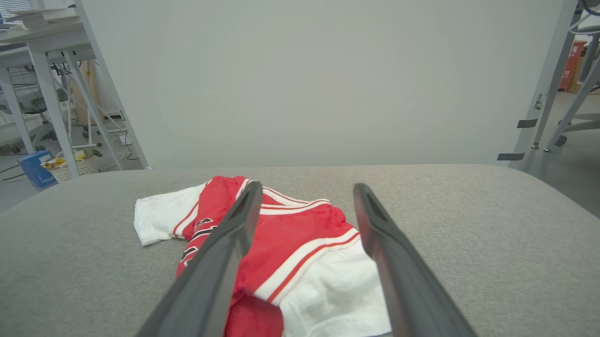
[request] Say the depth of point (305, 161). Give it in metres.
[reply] 0.724
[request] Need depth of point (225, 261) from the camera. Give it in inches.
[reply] 2.8
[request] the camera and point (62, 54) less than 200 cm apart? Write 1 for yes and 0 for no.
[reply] 1
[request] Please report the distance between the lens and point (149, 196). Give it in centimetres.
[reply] 41.0
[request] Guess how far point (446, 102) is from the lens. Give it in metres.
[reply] 0.572
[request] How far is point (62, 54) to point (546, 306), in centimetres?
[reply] 191.8
